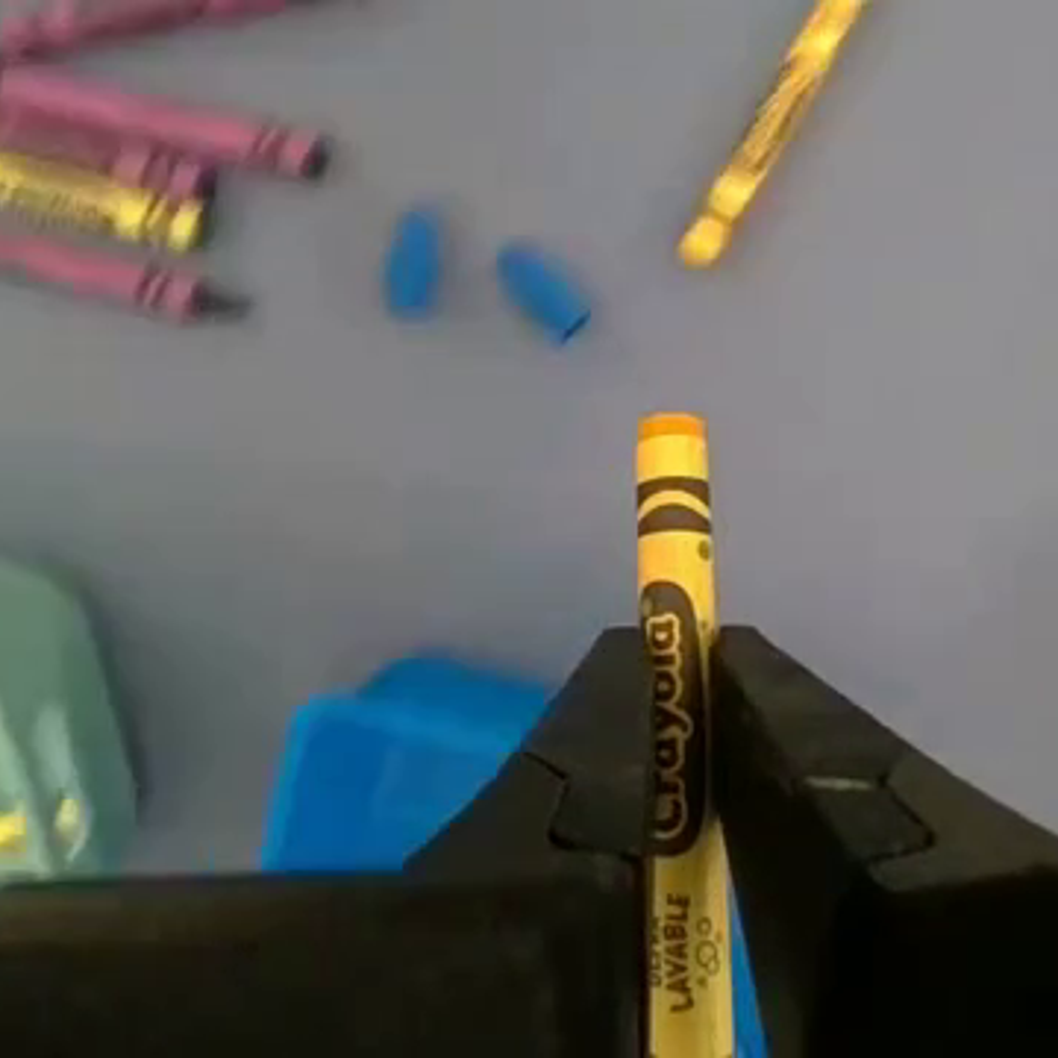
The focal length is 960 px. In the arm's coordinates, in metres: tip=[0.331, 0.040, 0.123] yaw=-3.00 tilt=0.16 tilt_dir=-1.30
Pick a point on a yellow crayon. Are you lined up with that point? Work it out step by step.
Yellow crayon: at (692, 983)
Where the gripper would land: (649, 499)
Error right in the image ≈ -0.001 m
Error up in the image ≈ -0.021 m
Image right, in the arm's axes = (cos(yaw), sin(yaw)) = (cos(-3.00), sin(-3.00)) = (-0.990, -0.141)
Image up, in the arm's axes = (-sin(yaw), cos(yaw)) = (0.141, -0.990)
Move = error right · image right + error up · image up = -0.001 · (-0.990, -0.141) + (-0.021) · (0.141, -0.990) = (-0.002, 0.021) m
Goal = tip + move = (0.331, 0.040) + (-0.002, 0.021) = (0.329, 0.061) m
Length of the move = √((-0.002)² + 0.021²) = 0.021 m
Lined up (within 0.02 m)? 0.021 ≥ 0.02, so no
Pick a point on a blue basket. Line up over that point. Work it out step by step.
Blue basket: at (436, 721)
Where the gripper would land: (649, 499)
Error right in the image ≈ -0.043 m
Error up in the image ≈ -0.035 m
Image right, in the arm's axes = (cos(yaw), sin(yaw)) = (cos(-3.00), sin(-3.00)) = (-0.990, -0.141)
Image up, in the arm's axes = (-sin(yaw), cos(yaw)) = (0.141, -0.990)
Move = error right · image right + error up · image up = -0.043 · (-0.990, -0.141) + (-0.035) · (0.141, -0.990) = (0.038, 0.041) m
Goal = tip + move = (0.331, 0.040) + (0.038, 0.041) = (0.369, 0.081) m
Length of the move = √(0.038² + 0.041²) = 0.056 m
Lined up before moving (within 0.02 m)? 0.056 ≥ 0.02, so no
